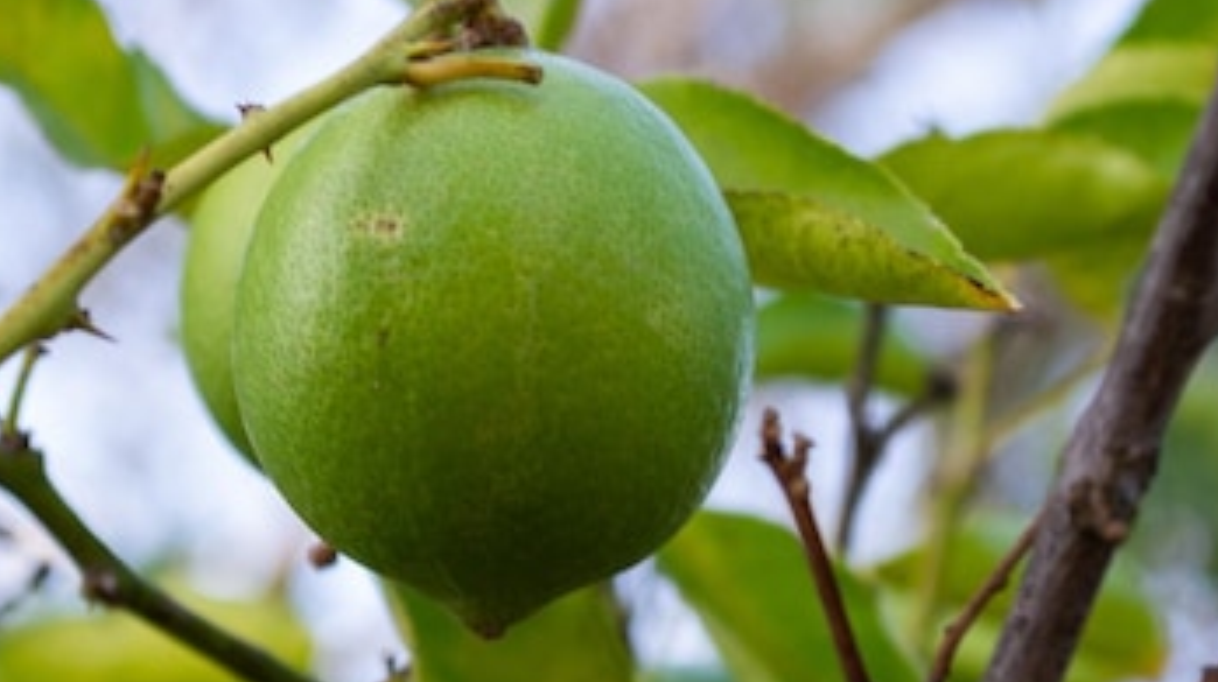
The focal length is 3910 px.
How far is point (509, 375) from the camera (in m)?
0.440
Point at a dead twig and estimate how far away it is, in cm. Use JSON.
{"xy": [831, 592], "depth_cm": 45.9}
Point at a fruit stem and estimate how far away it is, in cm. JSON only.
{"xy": [78, 267], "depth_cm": 43.9}
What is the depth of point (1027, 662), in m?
0.433
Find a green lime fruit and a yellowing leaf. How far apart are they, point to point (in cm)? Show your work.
Green lime fruit: pixel (491, 334), depth ~ 44.0 cm
Yellowing leaf: pixel (36, 54), depth ~ 57.7 cm
Difference in the image plane ~ 8.1 cm
Depth difference = 57.7 - 44.0 = 13.7 cm
Distance = sqrt(difference in the image plane**2 + depth difference**2) = sqrt(8.1**2 + 13.7**2) = 15.9 cm
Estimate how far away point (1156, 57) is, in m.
0.622
